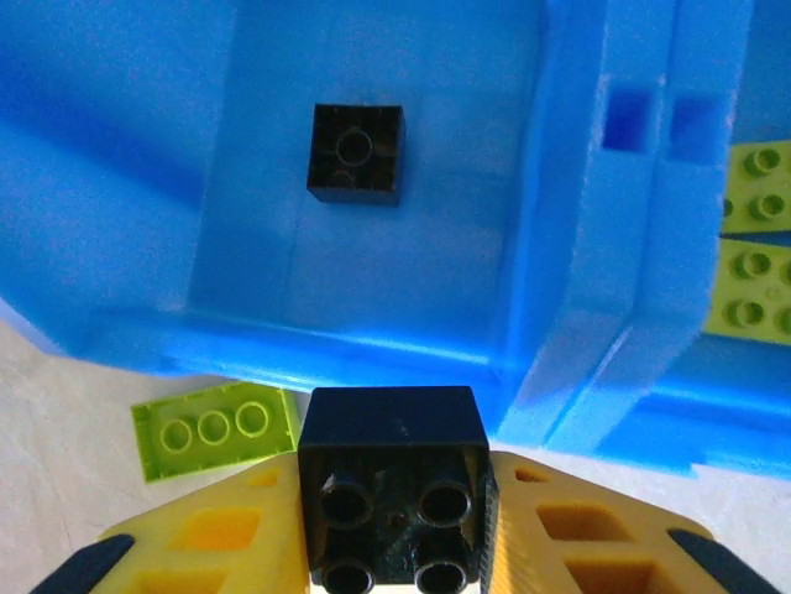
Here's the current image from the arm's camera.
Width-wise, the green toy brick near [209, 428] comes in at 3.1 cm.
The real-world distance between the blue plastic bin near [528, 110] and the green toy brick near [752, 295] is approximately 10.2 cm.
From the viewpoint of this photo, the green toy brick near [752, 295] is 15.8 cm away.
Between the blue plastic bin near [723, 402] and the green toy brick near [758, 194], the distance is 7.4 cm.
